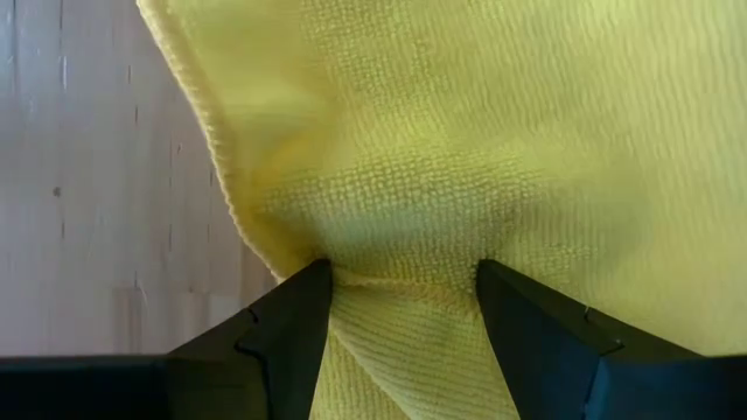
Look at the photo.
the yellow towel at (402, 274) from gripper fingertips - 3 mm
